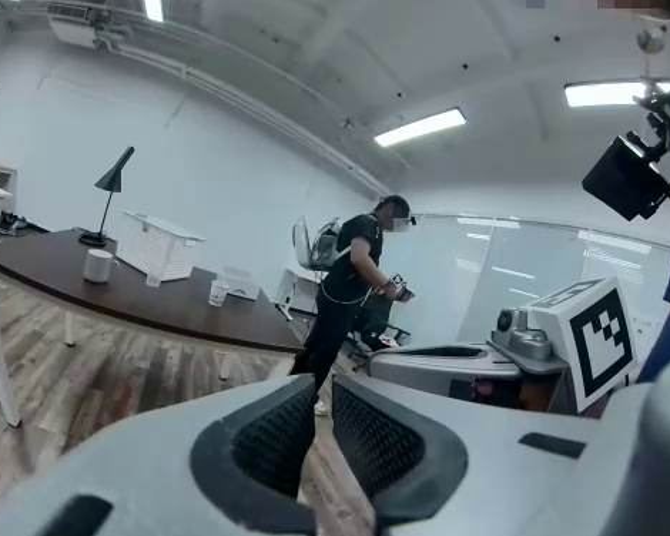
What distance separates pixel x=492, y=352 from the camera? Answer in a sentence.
The camera sees pixel x=492, y=352 at a depth of 14.7 centimeters.

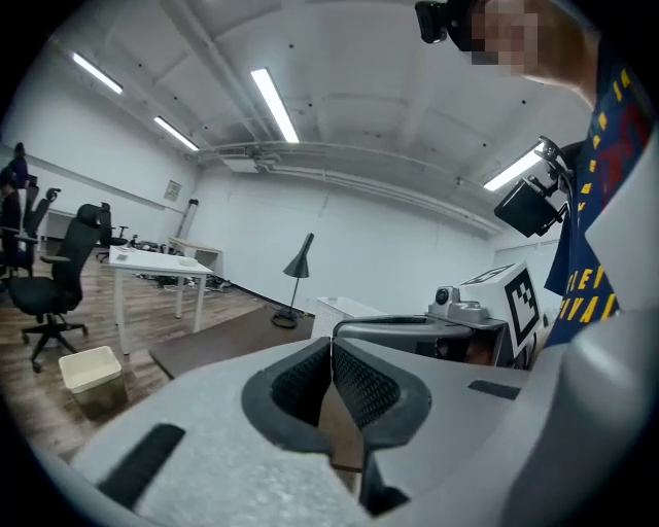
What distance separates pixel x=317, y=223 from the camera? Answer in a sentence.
The camera sees pixel x=317, y=223 at a depth of 323.4 centimeters.

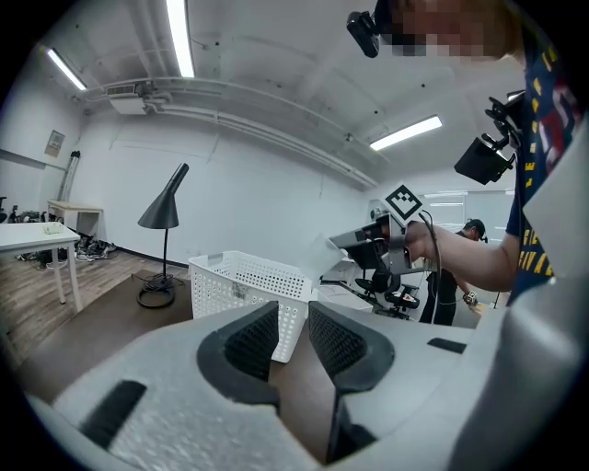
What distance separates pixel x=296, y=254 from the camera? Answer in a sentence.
The camera sees pixel x=296, y=254 at a depth of 305.2 centimeters.

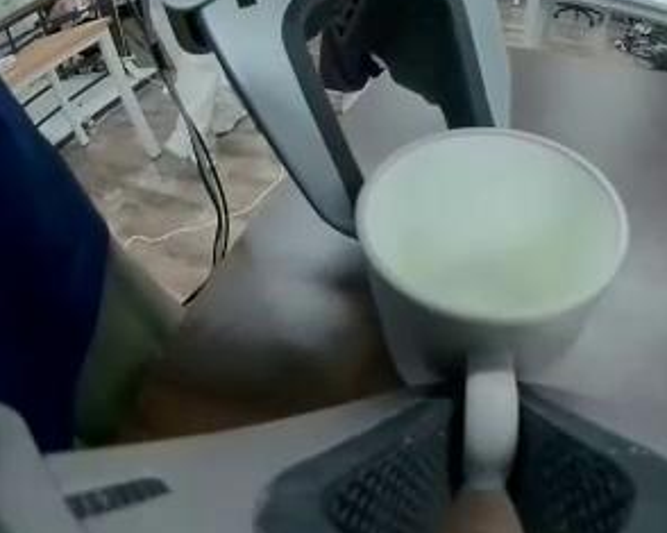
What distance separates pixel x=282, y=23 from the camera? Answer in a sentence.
The camera sees pixel x=282, y=23 at a depth of 10.3 centimeters.

